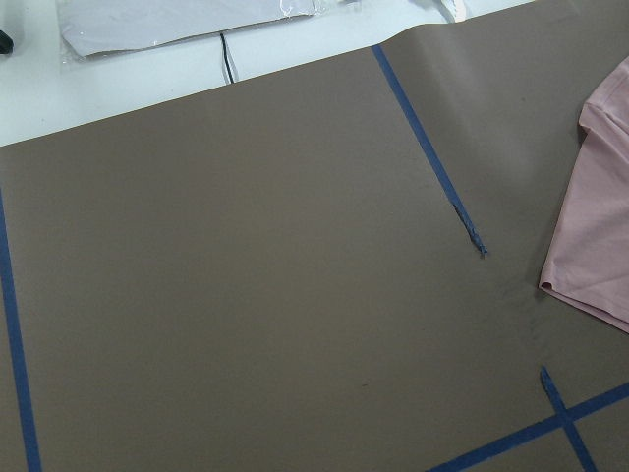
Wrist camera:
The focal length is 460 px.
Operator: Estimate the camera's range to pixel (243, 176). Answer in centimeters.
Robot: about 43.8cm
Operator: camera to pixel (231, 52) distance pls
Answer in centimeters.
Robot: about 60.9cm
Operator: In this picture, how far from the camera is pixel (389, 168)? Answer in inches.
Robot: about 17.5in
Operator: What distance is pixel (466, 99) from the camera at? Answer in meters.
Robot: about 0.477m
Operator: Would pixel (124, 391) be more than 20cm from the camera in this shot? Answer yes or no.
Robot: yes
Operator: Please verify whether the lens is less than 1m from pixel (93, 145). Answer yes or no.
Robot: yes
